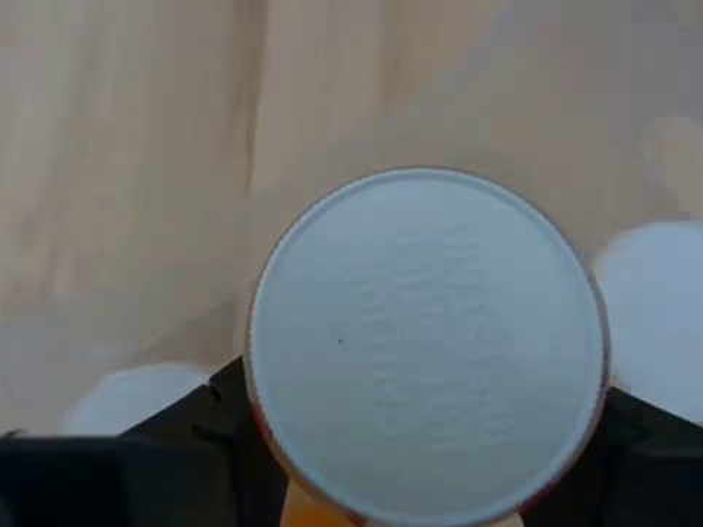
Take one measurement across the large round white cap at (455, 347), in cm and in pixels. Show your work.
Physical size ~ 4.6 cm
Edges: (246, 347), (608, 347)
Size in pixels = 608 - 246 = 362 px
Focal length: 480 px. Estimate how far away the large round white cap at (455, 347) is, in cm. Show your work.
Depth = focal length * physical size / size in pixels = 480 * 4.6 / 362 = 6.1 cm
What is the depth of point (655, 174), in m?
0.198
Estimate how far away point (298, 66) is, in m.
0.196
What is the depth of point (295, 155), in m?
0.191
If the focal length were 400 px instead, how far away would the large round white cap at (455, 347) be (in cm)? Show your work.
Depth = focal length * physical size / size in pixels = 400 * 4.6 / 362 = 5.1 cm
